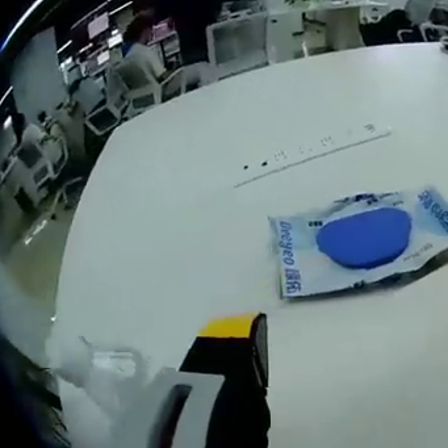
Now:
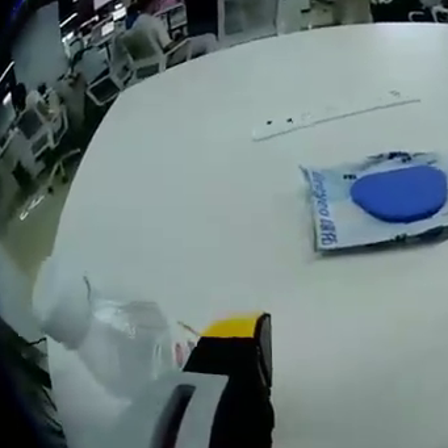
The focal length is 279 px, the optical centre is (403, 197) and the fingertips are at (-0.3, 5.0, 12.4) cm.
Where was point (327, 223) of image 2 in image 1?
[292, 272]
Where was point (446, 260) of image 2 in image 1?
[406, 305]
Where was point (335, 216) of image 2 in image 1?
[300, 264]
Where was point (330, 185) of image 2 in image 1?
[296, 234]
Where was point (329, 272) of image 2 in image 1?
[294, 320]
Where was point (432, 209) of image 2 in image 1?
[394, 254]
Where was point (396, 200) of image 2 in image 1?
[358, 246]
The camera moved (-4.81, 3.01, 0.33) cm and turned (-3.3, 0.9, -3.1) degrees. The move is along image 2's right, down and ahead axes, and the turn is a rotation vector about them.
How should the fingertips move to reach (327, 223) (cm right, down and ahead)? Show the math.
Match in image 1: (292, 272)
Lens distortion: too large to triangulate
Estimated depth ≈ 26.1 cm
Right of the camera ≈ -7.3 cm
Down from the camera ≈ 2.5 cm
From the fingertips = (right, down, depth) - fingertips = (-7.3, 2.5, 26.1) - (-0.3, 5.0, 12.4) = (-7.0, -2.5, 13.7) cm
Between the fingers? no
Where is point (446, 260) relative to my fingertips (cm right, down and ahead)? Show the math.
Match in image 1: (406, 305)
Lens distortion: small
Without the rotation = (406, 305) rotated by (3.3, -0.9, 3.1) degrees = (396, 287)
Shift in x = 396 - 446 = -50 px
Pixels from centre = 396 - 403 = -7 px
Depth = (focal length * move right - pixels from centre * move ahead) / shift = (279 * (-4.81) - (-7) * 0.33) / (-50) = (-1341.99 - (-2.31)) / (-50) = -1339.68 / (-50) = 26.8 cm
Right of the camera ≈ 4.2 cm
Down from the camera ≈ 6.2 cm
From the fingertips = (right, down, depth) - fingertips = (4.2, 6.2, 26.8) - (-0.3, 5.0, 12.4) = (4.5, 1.2, 14.4) cm
Between the fingers? no
